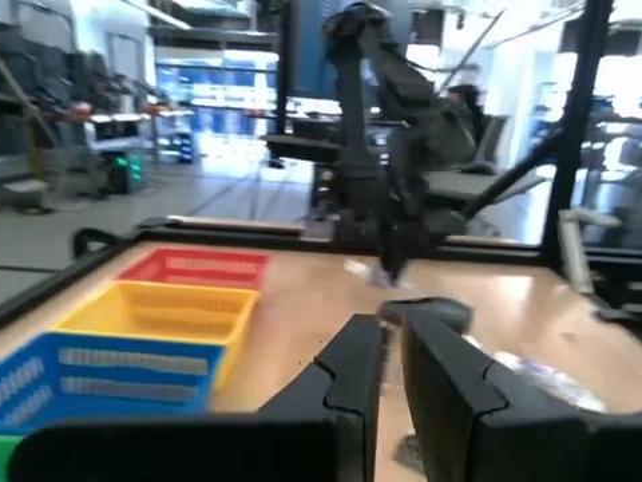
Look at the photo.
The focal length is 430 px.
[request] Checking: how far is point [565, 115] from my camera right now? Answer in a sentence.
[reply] I'd estimate 0.707 m.
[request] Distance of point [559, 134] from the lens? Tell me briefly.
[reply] Looks like 0.715 m.
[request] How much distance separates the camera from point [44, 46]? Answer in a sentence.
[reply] Point [44, 46] sits about 3.727 m away.
